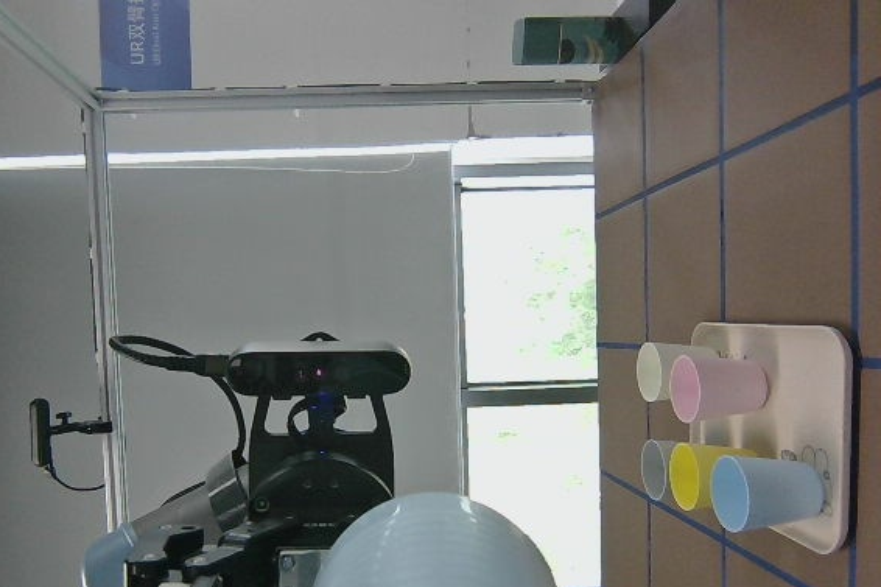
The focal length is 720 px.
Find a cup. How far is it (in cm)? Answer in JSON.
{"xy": [758, 494], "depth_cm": 68.4}
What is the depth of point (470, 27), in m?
2.224
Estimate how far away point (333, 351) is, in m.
0.332
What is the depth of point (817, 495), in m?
0.696
